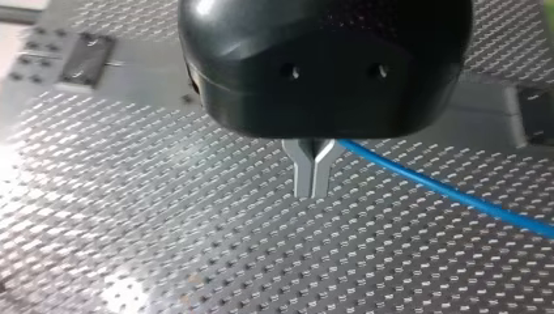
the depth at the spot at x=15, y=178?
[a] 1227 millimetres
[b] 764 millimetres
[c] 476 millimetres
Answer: [c]
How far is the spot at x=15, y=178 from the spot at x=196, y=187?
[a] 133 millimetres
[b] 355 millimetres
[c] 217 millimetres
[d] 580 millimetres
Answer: [c]
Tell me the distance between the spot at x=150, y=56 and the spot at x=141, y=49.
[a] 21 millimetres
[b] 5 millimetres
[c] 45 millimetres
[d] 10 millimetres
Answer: [a]
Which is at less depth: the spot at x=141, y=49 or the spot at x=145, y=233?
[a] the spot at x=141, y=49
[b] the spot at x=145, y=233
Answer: [b]
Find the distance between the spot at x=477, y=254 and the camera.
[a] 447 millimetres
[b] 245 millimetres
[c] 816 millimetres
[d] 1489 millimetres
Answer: [a]
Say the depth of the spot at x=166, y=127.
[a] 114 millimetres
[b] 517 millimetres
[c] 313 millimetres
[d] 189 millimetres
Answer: [b]
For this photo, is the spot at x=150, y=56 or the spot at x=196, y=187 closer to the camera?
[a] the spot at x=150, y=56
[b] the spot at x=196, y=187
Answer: [b]
